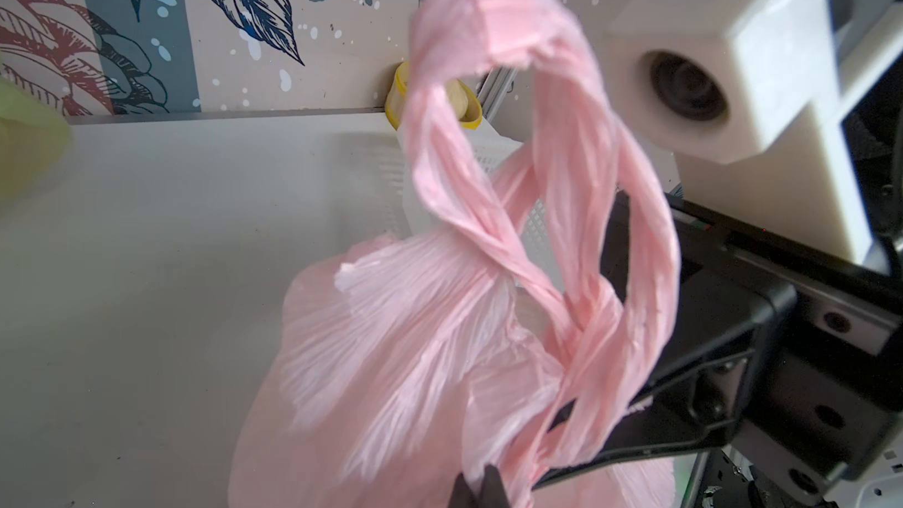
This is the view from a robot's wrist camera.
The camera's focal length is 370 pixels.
**Question:** Quick one: is the tied yellow-green bag at (29,145) leftward of the tool tip? Format: JSON
**Answer:** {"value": true}

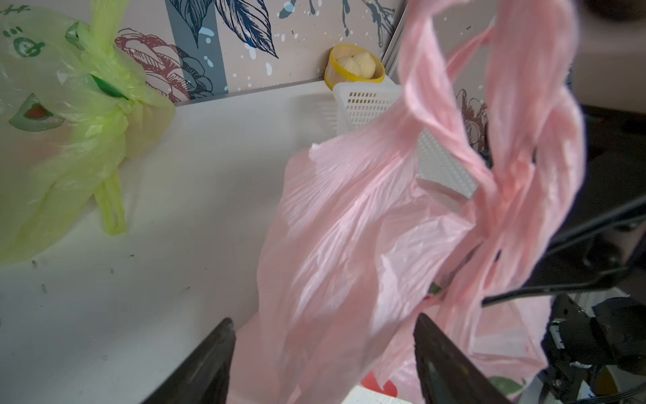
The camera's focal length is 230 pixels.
**Question:** Quick one: is the tied yellow-green bag at (84,115) leftward of the tool tip? Format: JSON
**Answer:** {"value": true}

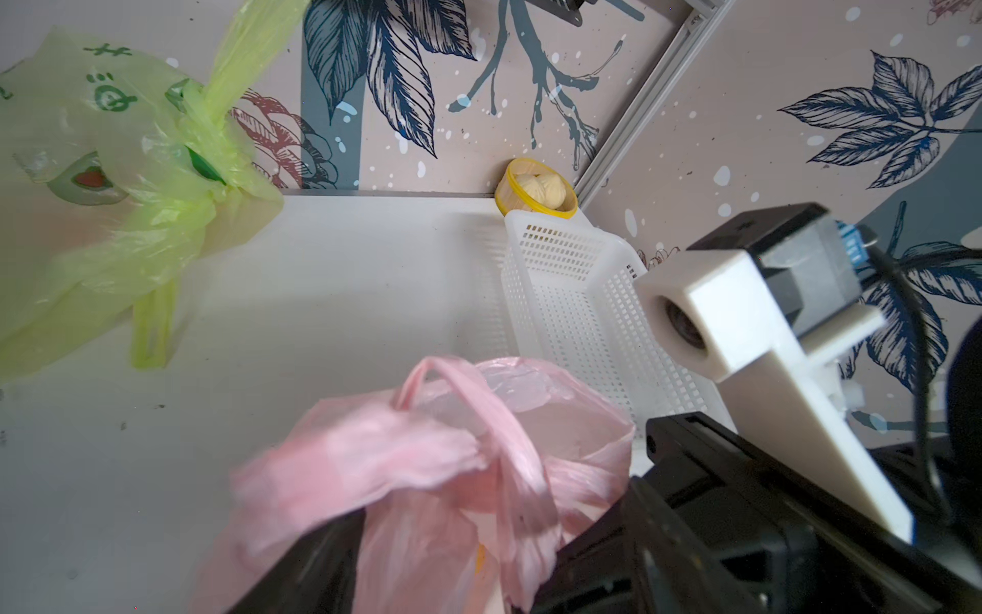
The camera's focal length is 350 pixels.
**Question:** Quick one: is the bag at (134,188) leftward of the tool tip? Format: JSON
**Answer:** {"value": true}

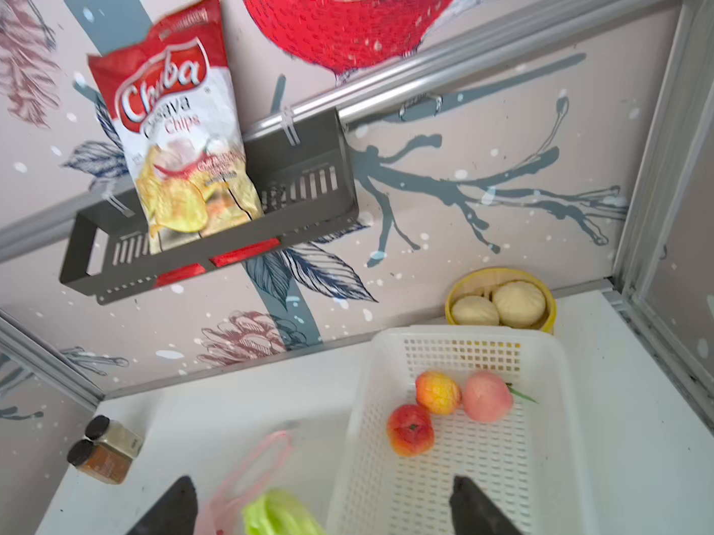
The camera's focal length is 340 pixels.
**Question:** Quick one: is the peach at (437,390) leftward of the tool tip? Format: JSON
**Answer:** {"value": false}

